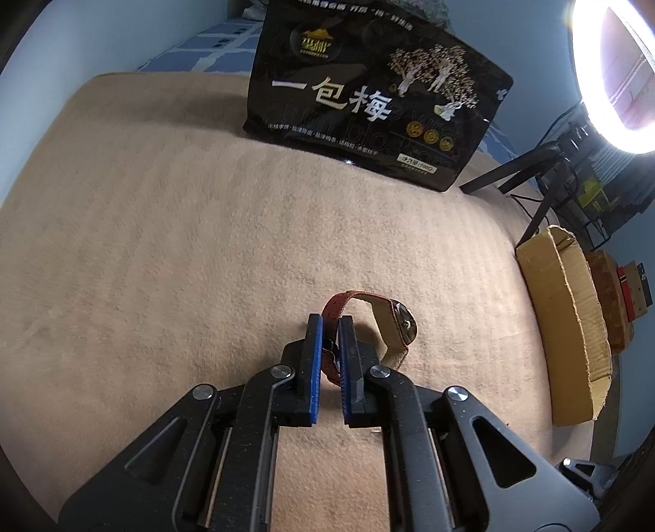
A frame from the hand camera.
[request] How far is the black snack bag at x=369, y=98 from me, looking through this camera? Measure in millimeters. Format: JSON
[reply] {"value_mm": 196}
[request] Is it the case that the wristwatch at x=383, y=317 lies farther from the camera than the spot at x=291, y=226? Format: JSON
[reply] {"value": false}
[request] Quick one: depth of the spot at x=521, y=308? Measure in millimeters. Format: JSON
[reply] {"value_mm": 231}
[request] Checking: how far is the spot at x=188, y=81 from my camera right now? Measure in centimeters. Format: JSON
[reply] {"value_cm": 23.5}
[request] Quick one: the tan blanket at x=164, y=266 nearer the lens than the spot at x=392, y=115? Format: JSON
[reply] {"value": true}
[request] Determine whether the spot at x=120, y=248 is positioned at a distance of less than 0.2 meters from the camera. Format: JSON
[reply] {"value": true}
